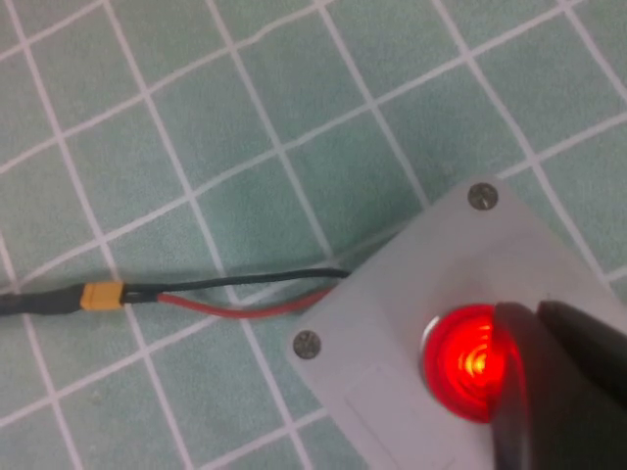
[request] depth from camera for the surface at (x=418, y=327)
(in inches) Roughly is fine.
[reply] 6 inches
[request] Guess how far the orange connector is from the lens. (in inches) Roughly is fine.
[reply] 9 inches
